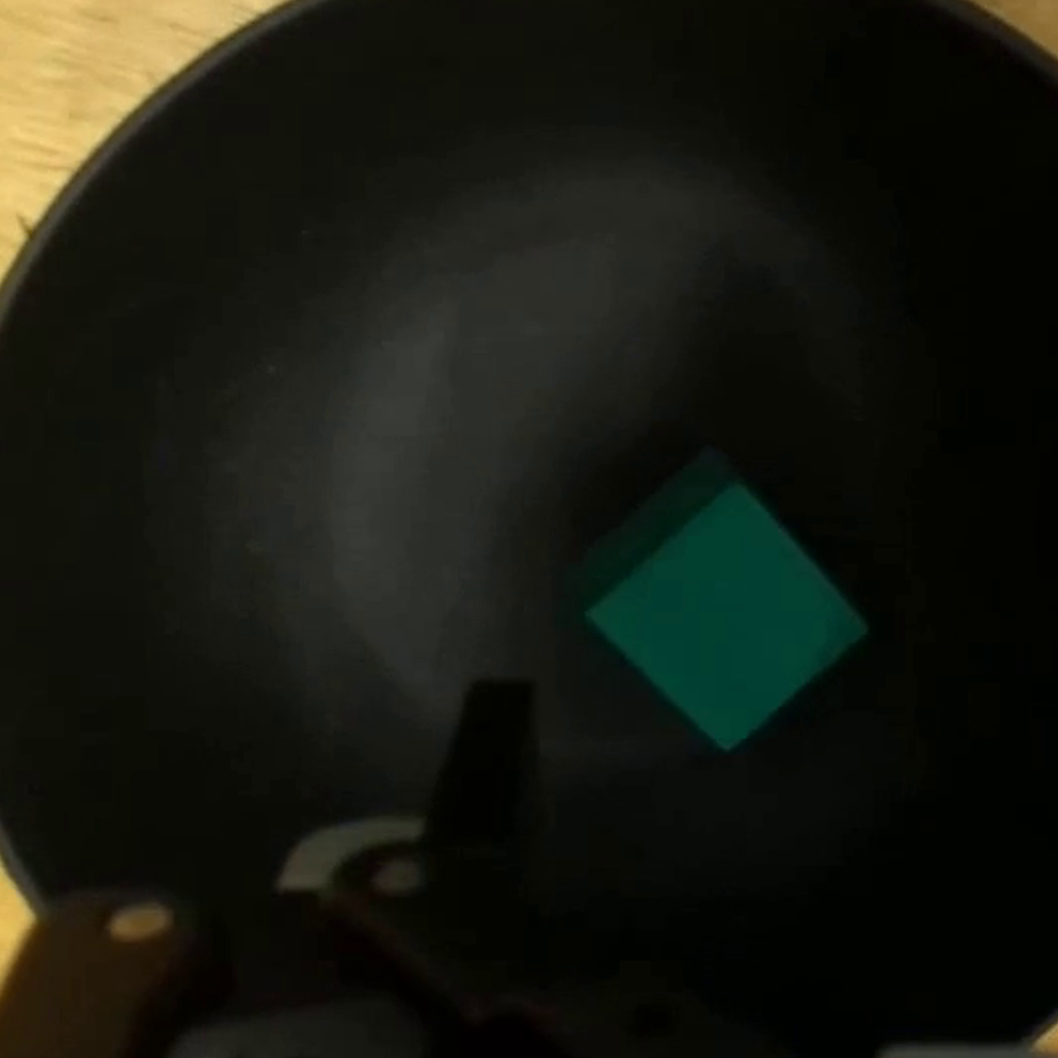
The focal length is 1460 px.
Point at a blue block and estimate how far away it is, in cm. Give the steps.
Location: (731, 620)
Opposite edges: (632, 514), (794, 699)
Apparent size = √((794 - 632)² + (699 - 514)²) = 246 px
Actual size ≈ 3.9 cm
Distance = focal length · actual size / apparent size = 1460 · 3.9 / 246 = 23.1 cm
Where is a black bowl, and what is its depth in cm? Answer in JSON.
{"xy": [173, 374], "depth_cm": 20.5}
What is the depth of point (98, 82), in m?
0.227
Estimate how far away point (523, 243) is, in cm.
22.8
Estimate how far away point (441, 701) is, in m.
0.247
